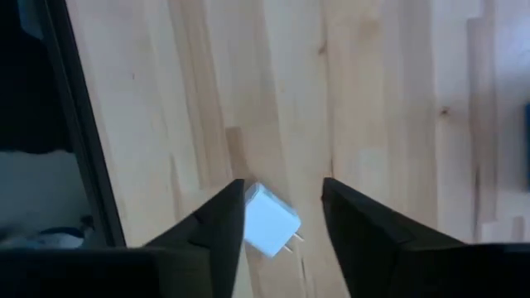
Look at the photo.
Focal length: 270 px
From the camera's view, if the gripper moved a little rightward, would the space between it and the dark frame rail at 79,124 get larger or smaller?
larger
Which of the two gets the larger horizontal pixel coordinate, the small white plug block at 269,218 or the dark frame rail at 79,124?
the small white plug block
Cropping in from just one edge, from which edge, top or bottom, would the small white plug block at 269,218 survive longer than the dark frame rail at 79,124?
top
